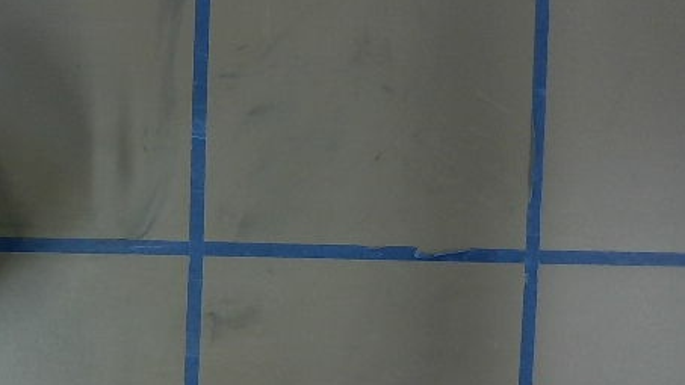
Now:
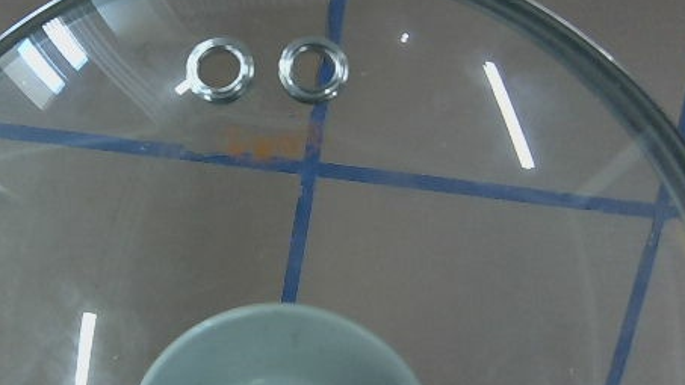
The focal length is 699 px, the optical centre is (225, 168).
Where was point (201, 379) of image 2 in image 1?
out of view
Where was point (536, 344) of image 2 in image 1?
out of view
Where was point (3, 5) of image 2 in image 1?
[251, 138]
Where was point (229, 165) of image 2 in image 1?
[465, 259]
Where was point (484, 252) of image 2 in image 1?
out of view
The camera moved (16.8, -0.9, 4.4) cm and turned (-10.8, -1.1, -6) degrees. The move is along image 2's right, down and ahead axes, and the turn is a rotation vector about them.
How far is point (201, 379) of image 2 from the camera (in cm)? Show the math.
In image 1: out of view, so can't triangulate
Depth by eye ≈ 15.3 cm
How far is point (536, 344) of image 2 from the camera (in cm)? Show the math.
In image 1: out of view, so can't triangulate
Depth by eye ≈ 42.0 cm
